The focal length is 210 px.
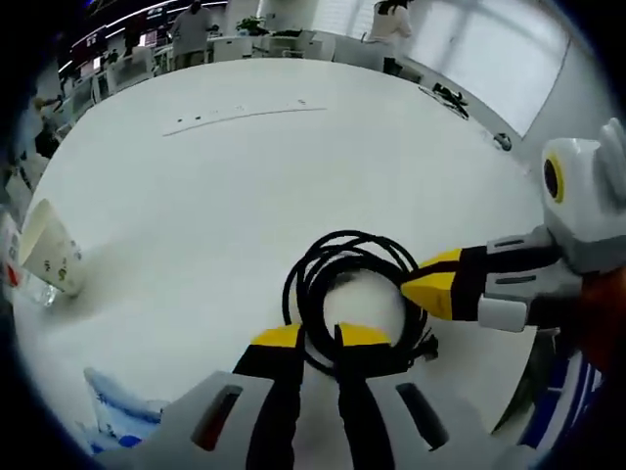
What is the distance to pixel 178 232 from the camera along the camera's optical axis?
0.15 metres

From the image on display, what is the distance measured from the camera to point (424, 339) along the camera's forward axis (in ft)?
0.49

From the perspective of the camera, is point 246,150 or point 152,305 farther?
point 246,150

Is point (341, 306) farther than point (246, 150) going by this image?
No

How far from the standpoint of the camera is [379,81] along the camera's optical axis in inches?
26.36

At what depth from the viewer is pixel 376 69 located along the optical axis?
1.21 metres

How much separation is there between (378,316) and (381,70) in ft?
5.91

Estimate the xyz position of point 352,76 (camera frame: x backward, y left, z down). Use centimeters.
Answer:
(-60.5, -12.1, -58.5)

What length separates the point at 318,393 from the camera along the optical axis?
0.370ft

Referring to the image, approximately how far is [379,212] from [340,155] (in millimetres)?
100

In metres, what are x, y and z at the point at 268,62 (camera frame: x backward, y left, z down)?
(-0.556, 0.192, -0.638)

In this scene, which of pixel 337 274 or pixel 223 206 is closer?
pixel 337 274

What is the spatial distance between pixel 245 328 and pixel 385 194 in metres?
0.20

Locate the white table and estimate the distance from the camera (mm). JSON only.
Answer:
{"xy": [225, 176], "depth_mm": 199}

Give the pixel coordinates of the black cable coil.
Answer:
(354,284)

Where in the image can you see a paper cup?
[51, 250]

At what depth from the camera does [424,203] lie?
249 millimetres

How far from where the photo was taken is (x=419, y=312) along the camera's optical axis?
5.88 inches

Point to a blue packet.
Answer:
(117,419)

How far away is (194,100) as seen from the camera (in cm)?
29.6

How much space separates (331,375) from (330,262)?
0.09m
